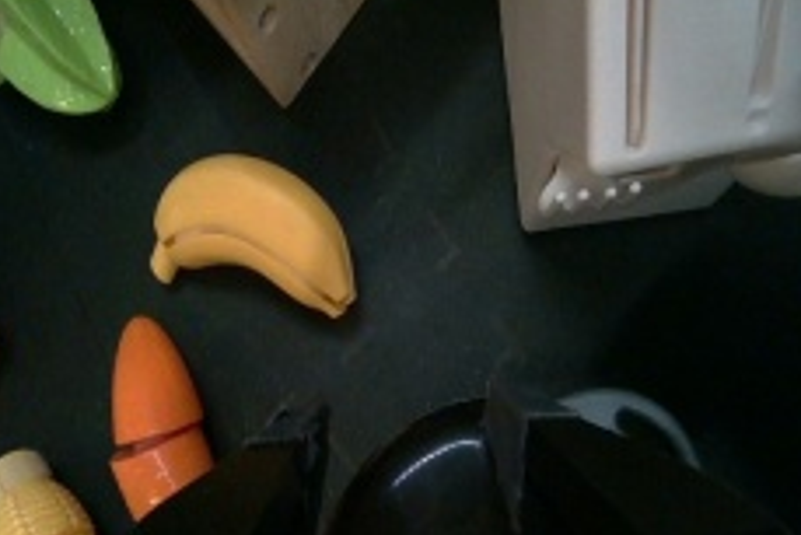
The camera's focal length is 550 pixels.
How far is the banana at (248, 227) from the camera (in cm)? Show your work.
True size: about 7.9 cm
Edge pixels: (160, 209), (348, 248)
Apparent size = sqrt((348 - 160)^2 + (248 - 209)^2) = 192 px
Distance = focal length * true size / apparent size = 550 * 7.9 / 192 = 22.6 cm
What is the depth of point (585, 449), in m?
0.100
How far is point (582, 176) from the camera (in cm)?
13.0
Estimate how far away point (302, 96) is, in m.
0.241
